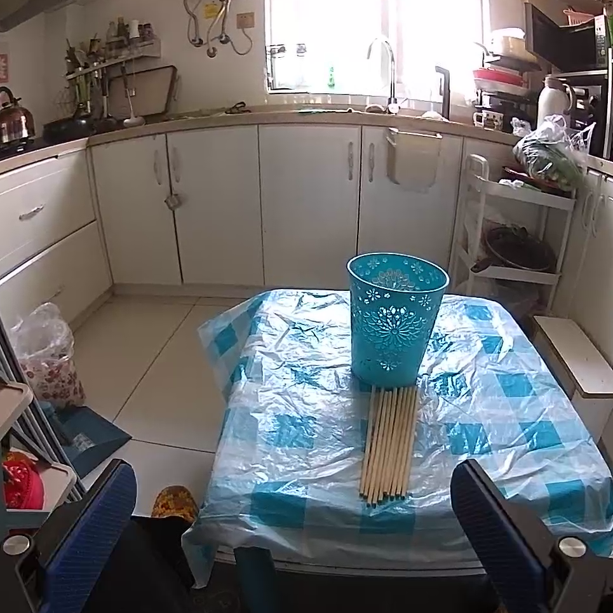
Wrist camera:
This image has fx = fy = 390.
- What's the minimum gripper opening that fits around the teal openwork basket at column 380, row 334? Reply in plain English.
- My estimate is 11.0 cm.
- how long is the teal openwork basket at column 380, row 334 actually, not in the image
Reply in plain English.
- My estimate is 19.0 cm.
- Distance between the blue-checked plastic sheet at column 284, row 480 and the plastic bag at column 40, row 340 please
Reply in plain English.
- Approximately 92.4 cm.
